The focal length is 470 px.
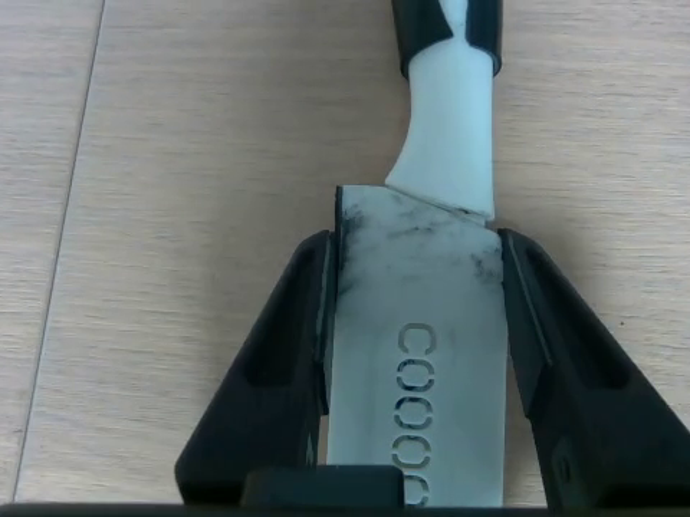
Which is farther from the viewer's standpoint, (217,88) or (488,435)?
(217,88)

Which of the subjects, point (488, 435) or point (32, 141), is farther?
point (32, 141)

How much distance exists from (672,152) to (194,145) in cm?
13.3

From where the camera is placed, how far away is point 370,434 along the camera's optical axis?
0.11m

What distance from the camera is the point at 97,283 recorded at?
0.13 metres

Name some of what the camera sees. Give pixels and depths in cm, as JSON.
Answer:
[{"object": "desk", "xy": [141, 214], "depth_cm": 13.5}]

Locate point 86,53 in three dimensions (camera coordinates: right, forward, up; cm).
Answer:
(-7.8, 14.7, 6.2)

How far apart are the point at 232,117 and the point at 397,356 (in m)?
0.08

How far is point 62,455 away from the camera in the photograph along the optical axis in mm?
124

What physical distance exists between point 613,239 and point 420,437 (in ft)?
0.24

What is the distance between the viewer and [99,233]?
0.443 feet

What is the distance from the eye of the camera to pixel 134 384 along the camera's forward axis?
0.13 m

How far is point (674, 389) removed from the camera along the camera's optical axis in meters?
0.11

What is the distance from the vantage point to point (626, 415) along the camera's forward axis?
2.73 inches

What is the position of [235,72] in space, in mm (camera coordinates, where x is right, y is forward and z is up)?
(-32, 140, 55)

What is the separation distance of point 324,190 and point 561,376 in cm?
7.8

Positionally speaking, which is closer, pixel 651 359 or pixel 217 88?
pixel 651 359

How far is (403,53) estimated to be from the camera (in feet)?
0.42
